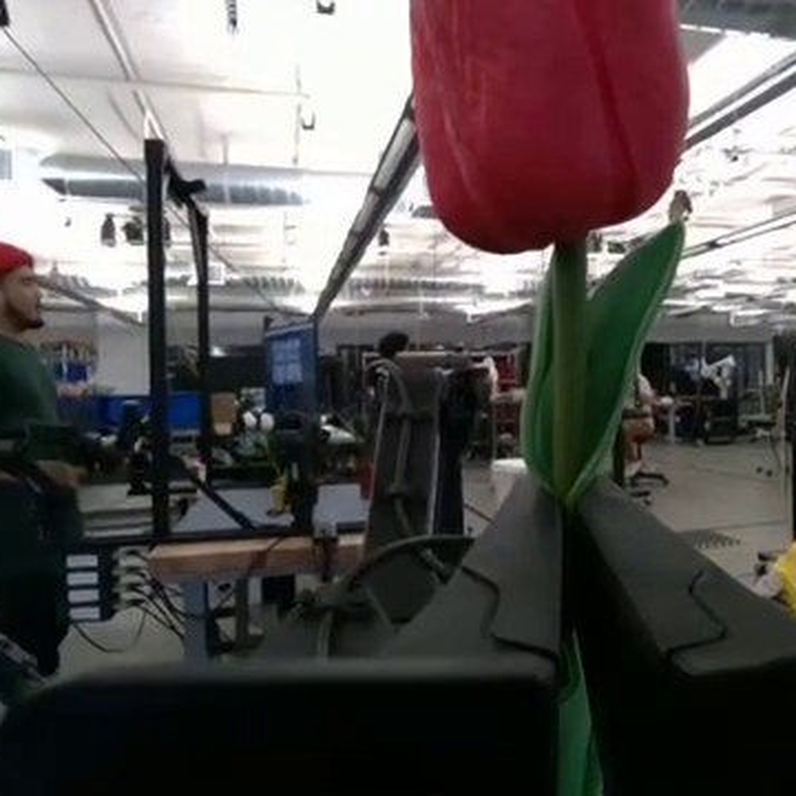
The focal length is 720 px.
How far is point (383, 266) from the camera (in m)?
5.269
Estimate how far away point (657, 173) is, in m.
0.090
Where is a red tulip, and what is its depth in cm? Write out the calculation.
Location: (551, 76)
Edges: (419, 127), (684, 127)
Size in the image = 684 - 419 = 265 px
Real size ≈ 3.4 cm
Depth = focal length · real size / size in the image = 720 · 3.4 / 265 = 9.2 cm
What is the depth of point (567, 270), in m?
0.096
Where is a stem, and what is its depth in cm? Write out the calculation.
Location: (571, 253)
Edges: (569, 242), (569, 498)
Size in the image = 498 - 242 = 256 px
Real size ≈ 3.4 cm
Depth = focal length · real size / size in the image = 720 · 3.4 / 256 = 9.6 cm
